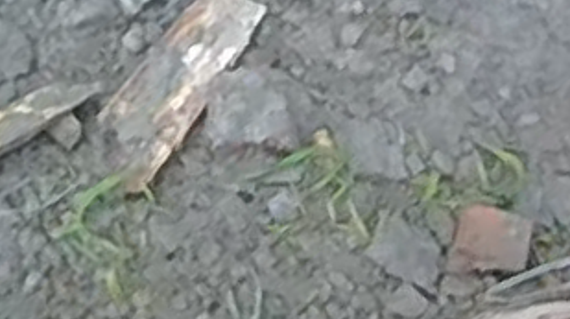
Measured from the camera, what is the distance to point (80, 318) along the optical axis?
0.70m

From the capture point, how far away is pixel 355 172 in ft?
2.48

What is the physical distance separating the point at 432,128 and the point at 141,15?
237mm

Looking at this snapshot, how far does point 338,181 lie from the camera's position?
0.75m

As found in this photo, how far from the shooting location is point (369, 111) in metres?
0.78

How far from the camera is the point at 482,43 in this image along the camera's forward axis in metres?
0.82

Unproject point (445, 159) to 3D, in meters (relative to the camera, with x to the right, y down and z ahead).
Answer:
(0.112, 0.000, 0.757)

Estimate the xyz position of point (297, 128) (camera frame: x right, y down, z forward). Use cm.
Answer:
(0.9, -2.2, 76.0)

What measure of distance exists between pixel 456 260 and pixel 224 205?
0.16 metres

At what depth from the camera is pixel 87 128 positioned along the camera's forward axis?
2.573 ft

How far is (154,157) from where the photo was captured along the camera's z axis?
30.08 inches

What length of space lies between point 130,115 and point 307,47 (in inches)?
5.63

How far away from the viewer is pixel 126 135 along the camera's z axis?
0.77 metres

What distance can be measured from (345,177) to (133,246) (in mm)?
153

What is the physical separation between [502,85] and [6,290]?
15.06 inches

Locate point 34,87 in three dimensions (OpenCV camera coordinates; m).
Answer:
(-0.185, -0.053, 0.808)

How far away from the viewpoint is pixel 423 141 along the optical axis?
30.04 inches

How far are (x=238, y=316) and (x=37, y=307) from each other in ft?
0.43
